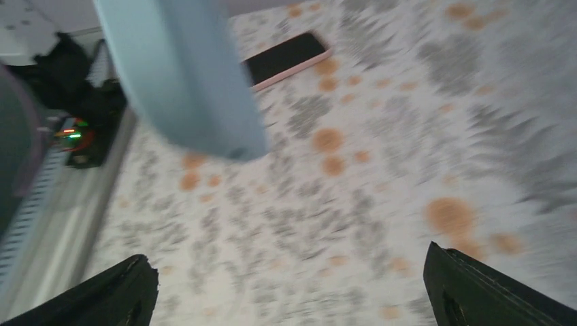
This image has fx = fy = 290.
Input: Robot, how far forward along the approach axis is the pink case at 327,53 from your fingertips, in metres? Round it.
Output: 0.44 m
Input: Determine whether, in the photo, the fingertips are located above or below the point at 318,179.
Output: below
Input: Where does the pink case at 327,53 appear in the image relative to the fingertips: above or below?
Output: above
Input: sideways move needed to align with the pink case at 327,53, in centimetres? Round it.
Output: 5 cm to the right
